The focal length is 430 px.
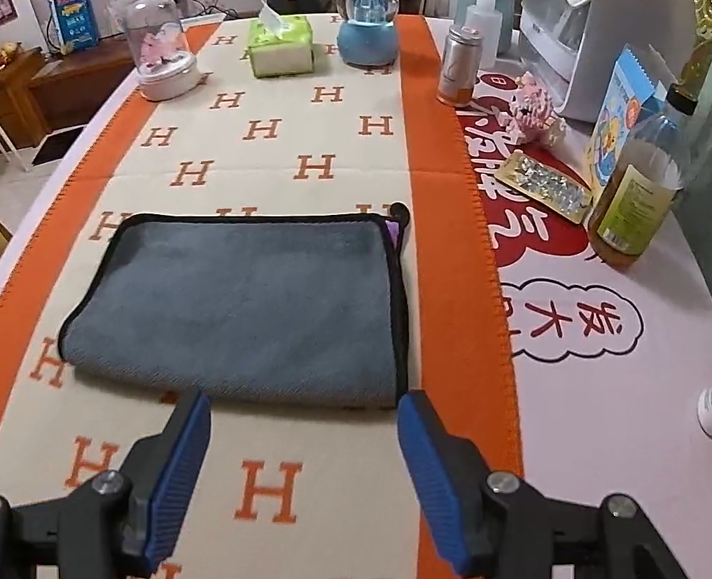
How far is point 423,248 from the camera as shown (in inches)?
15.97

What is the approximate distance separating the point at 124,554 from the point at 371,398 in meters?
0.246

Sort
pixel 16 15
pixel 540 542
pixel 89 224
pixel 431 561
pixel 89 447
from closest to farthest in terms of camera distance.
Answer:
pixel 540 542 → pixel 431 561 → pixel 89 447 → pixel 89 224 → pixel 16 15

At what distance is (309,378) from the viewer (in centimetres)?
30.3

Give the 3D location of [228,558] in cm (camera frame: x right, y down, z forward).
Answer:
(-8.3, 18.7, 24.5)

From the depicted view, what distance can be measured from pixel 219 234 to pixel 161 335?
4.80 inches

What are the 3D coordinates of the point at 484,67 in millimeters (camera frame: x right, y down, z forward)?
(232, -379, 647)

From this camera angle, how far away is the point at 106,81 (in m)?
1.681

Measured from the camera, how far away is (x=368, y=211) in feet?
1.421

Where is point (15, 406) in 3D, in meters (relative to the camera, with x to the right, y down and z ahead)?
(-0.310, 0.111, 0.293)

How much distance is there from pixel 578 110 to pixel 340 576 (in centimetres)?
63.0

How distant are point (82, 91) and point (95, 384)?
2.132 m

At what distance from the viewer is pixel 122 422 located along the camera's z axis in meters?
0.297

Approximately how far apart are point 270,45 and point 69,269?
1.427ft

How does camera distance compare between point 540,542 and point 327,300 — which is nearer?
point 540,542

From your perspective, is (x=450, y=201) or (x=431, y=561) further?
(x=450, y=201)

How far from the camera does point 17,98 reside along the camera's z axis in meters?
1.568

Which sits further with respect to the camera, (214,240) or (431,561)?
(214,240)

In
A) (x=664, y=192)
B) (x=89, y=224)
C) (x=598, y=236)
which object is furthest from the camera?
(x=89, y=224)

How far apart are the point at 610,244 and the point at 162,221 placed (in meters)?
0.465

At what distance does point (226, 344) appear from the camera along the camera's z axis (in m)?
0.323

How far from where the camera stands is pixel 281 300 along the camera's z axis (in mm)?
353

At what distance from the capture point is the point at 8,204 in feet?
5.061
